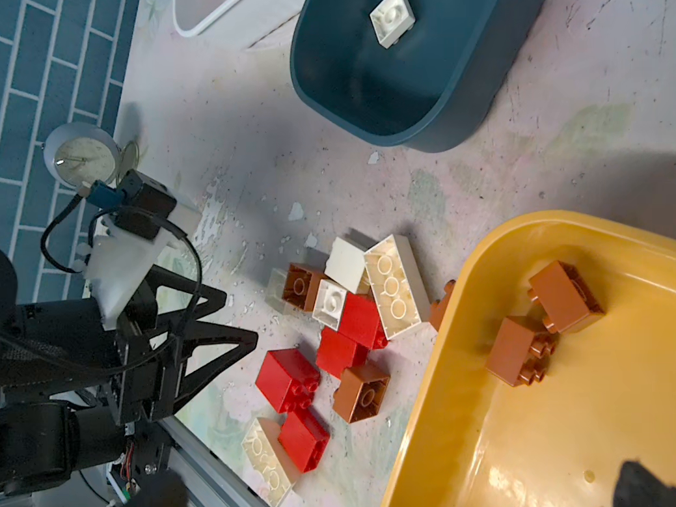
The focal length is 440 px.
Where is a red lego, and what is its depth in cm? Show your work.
Position in the image: (287, 381)
Endpoints: (264, 356), (310, 404)
Span in pixels = √((310 - 264)² + (404 - 356)²) = 66 px
Physical span ≈ 5.3 cm
Depth = focal length × physical span / span in pixels = 440 × 5.3 / 66 = 35.3 cm
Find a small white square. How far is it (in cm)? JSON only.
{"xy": [392, 17], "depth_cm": 35.2}
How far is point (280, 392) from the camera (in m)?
0.358
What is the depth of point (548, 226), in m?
0.213
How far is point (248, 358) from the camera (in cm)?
43.6
